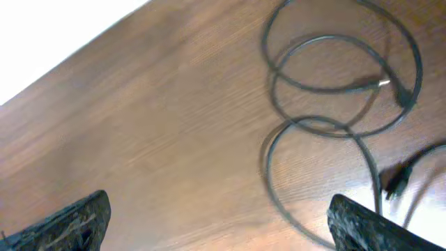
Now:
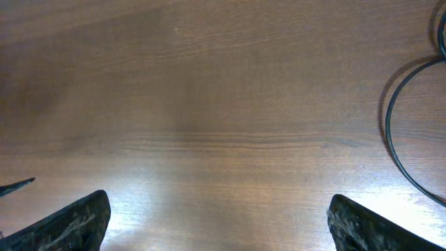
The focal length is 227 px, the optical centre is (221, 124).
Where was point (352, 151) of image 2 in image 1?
[260, 230]
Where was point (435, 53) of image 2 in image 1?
[284, 120]
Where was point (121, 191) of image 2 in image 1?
out of view
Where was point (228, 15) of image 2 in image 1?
[113, 139]
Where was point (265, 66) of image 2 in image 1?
[156, 174]
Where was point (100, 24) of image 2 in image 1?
[11, 178]
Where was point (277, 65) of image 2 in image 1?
[165, 170]
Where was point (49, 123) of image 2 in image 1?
out of view
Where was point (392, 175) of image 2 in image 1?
[304, 243]
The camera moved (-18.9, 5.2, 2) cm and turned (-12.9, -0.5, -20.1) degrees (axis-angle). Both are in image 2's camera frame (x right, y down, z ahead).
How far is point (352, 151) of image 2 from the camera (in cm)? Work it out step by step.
Same point in image 1: (260, 230)
Lens distortion: small
With the camera's turn undone = (260, 230) rotated by (12.9, 0.5, 20.1) degrees = (232, 180)
Parallax in x = 232 − 352 = -120 px
Pixels from centre = 232 − 221 = 11 px
Depth = (focal length × move right − pixels from centre × move ahead) ÷ parallax = (227 × (-18.9) − 11 × 2) ÷ (-120) = (-4290.3 − 22) ÷ (-120) = -4312.3 ÷ (-120) = 35.9 cm
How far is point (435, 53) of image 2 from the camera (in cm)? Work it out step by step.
Same point in image 1: (284, 120)
Lens distortion: small
With the camera's turn undone = (284, 120) rotated by (12.9, 0.5, 20.1) degrees = (294, 92)
Parallax in x = 294 − 435 = -141 px
Pixels from centre = 294 − 221 = 73 px
Depth = (focal length × move right − pixels from centre × move ahead) ÷ parallax = (227 × (-18.9) − 73 × 2) ÷ (-141) = (-4290.3 − 146) ÷ (-141) = -4436.3 ÷ (-141) = 31.5 cm
